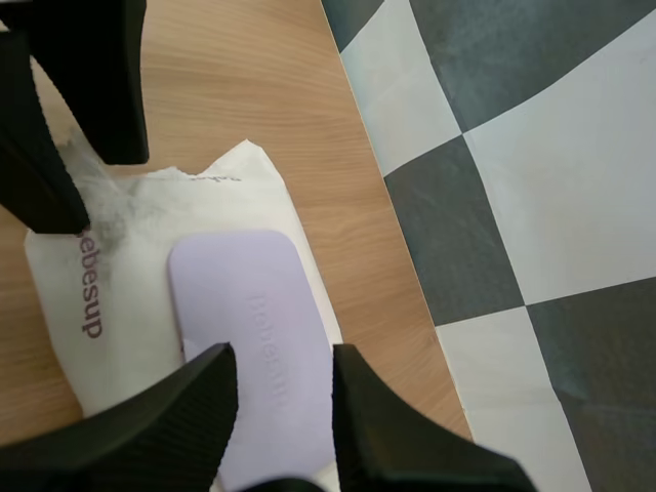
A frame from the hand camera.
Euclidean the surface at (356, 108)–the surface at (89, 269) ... 32.3 cm
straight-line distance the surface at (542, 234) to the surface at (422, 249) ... 10.9 cm
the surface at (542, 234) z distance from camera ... 30.7 cm
